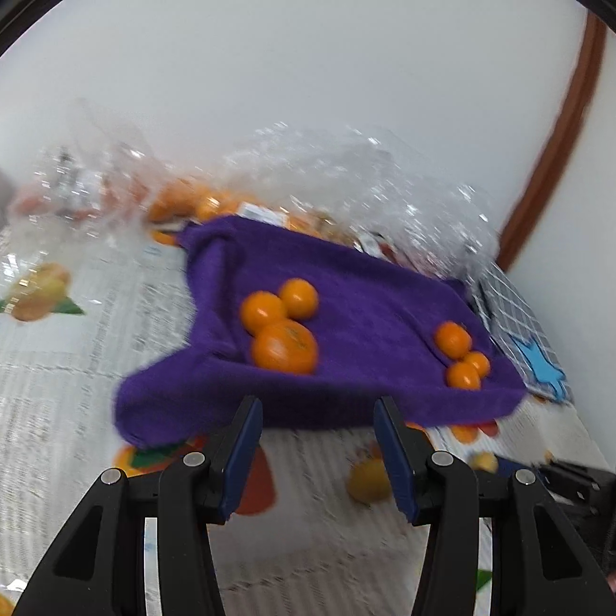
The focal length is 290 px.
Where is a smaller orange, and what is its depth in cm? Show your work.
Location: (298, 294)
Endpoints: (290, 279), (309, 318)
Apparent span = √((309 - 290)² + (318 - 279)²) = 43 px
True span ≈ 3.5 cm
Depth = focal length · true span / apparent span = 290 · 3.5 / 43 = 23.6 cm
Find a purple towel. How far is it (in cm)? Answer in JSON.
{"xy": [377, 319], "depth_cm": 30.2}
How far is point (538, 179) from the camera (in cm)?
52.4
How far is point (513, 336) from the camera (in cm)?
42.0
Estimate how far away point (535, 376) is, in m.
0.343
